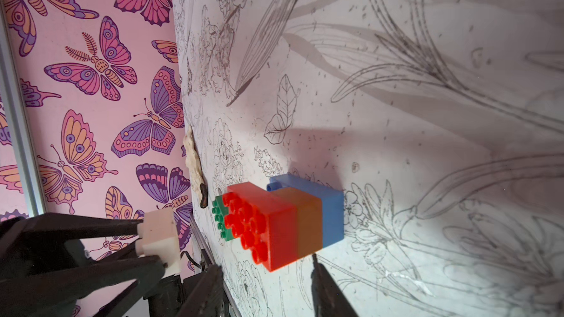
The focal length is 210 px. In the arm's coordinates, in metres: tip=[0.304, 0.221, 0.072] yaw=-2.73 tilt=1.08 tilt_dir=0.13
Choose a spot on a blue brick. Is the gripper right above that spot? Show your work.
Blue brick: at (332, 212)
Spot straight below the gripper: (367, 234)
Offset right in the picture ≈ -0.018 m
Offset up in the picture ≈ 0.008 m
Picture right, in the arm's axes = (cos(yaw), sin(yaw)) = (cos(-2.73), sin(-2.73)) = (-0.916, -0.400)
Picture up, in the arm's axes = (-sin(yaw), cos(yaw)) = (0.400, -0.916)
Move = offset right × picture right + offset up × picture up = -0.018 × (-0.916, -0.400) + 0.008 × (0.400, -0.916) = (0.020, 0.000) m
Target = tip + move = (0.304, 0.221) + (0.020, 0.000) = (0.324, 0.221) m
Length of the move = √(0.020² + 0.000²) = 0.02000 m
Lined up (within 0.02 m)? 0.02000 ≥ 0.02, so no
